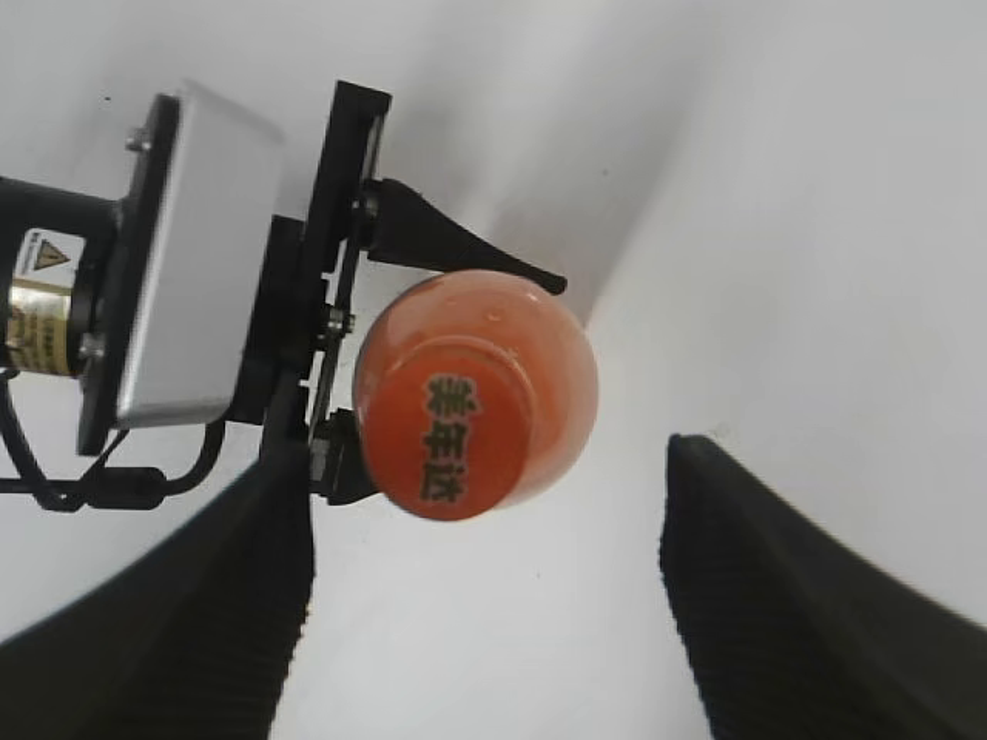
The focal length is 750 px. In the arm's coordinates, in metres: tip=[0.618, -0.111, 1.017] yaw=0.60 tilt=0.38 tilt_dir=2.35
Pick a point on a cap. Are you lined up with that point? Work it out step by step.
Cap: at (451, 437)
Going straight down, the gripper lands at: (494, 475)
Offset right in the picture: about -0.009 m
Offset up in the picture: about 0.007 m
Picture right, in the arm's axes = (cos(yaw), sin(yaw)) = (cos(0.60), sin(0.60)) = (0.825, 0.565)
Picture up, in the arm's axes = (-sin(yaw), cos(yaw)) = (-0.565, 0.825)
Move = offset right * picture right + offset up * picture up = -0.009 * (0.825, 0.565) + 0.007 * (-0.565, 0.825) = (-0.011, 0.001) m
Target = tip + move = (0.618, -0.111) + (-0.011, 0.001) = (0.607, -0.110) m
Distance to move = sqrt((-0.011)^2 + 0.001^2) = 0.011 m
Lined up (within 0.02 m)? 0.011 < 0.02, so yes
